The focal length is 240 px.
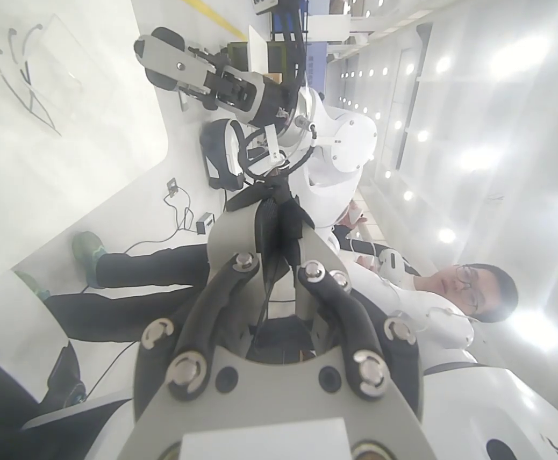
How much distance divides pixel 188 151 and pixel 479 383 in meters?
2.136

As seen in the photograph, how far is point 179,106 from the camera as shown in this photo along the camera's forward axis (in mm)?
1791

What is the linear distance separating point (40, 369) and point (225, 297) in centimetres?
86.5

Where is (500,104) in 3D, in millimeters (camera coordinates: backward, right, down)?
(-3509, 3488, -1993)

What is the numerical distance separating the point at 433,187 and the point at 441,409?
5384mm

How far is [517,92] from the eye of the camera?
3.303 metres

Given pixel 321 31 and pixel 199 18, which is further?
pixel 321 31

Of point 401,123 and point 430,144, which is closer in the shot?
point 430,144

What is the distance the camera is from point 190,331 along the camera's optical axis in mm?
71

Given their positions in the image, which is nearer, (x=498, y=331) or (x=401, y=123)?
(x=498, y=331)

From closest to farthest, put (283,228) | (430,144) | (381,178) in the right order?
(283,228) < (430,144) < (381,178)

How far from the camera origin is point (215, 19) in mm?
2271

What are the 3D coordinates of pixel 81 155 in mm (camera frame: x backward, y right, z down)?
(-334, -276, -107)

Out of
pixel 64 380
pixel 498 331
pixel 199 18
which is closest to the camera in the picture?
pixel 64 380

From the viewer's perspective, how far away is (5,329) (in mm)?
558

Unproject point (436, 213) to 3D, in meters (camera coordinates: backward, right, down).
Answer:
(-4.656, 3.136, -0.367)

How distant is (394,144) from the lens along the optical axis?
5658 millimetres

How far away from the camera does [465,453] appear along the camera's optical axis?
0.281 metres

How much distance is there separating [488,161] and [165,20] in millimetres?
4760

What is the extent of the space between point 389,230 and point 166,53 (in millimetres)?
6273

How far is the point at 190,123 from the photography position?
196.4 cm

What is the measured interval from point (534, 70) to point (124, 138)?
17.081 ft

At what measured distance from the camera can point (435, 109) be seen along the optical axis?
451.0cm
